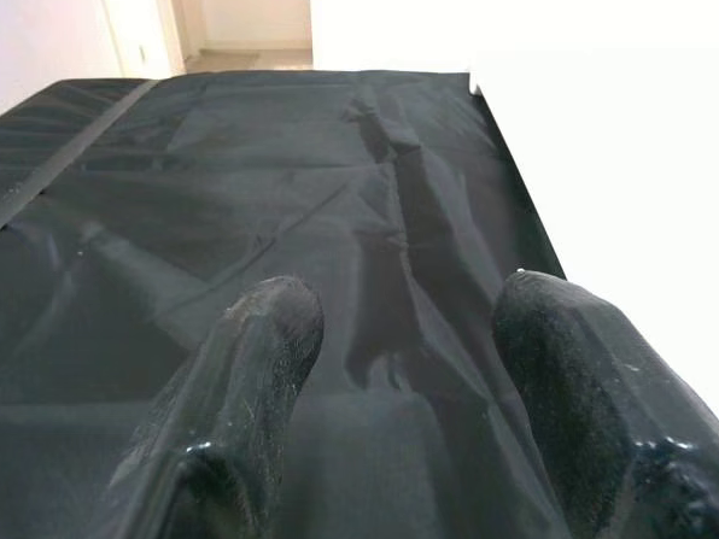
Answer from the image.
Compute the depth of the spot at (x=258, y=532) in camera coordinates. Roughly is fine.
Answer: 0.07 m
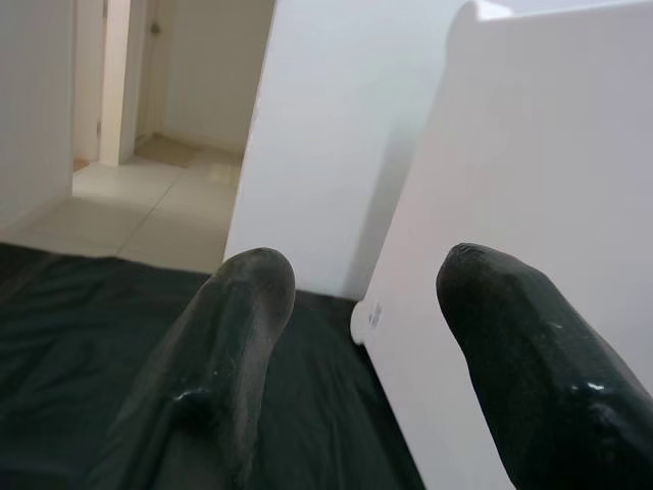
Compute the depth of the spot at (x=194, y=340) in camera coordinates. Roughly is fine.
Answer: 0.06 m
